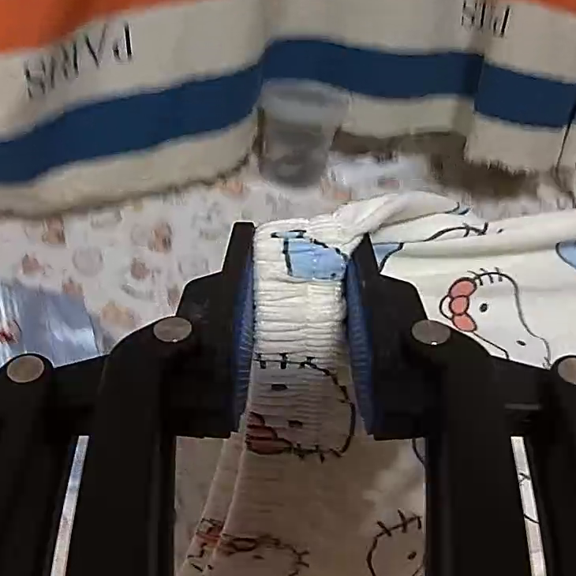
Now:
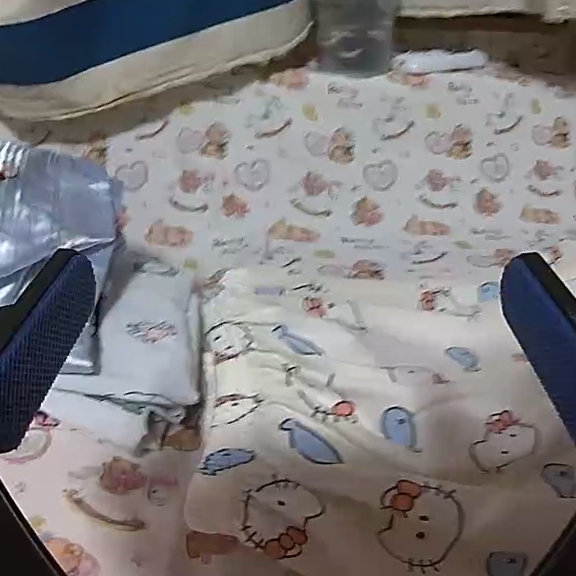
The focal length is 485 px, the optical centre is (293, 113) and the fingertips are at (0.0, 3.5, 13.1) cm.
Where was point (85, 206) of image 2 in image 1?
[76, 350]
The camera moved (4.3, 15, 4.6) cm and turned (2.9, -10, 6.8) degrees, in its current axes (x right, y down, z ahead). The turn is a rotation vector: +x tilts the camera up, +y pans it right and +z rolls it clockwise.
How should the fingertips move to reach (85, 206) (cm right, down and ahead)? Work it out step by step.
Same point in image 1: (76, 350)
Lens distortion: too large to triangulate
Depth ≈ 25.9 cm
Right of the camera ≈ -12.1 cm
Down from the camera ≈ 5.4 cm
From the fingertips = (right, down, depth) − fingertips = (-12.1, 5.4, 25.9) − (0.0, 3.5, 13.1) = (-12.1, 1.9, 12.8) cm
Would closing now pinch that exact spot? no
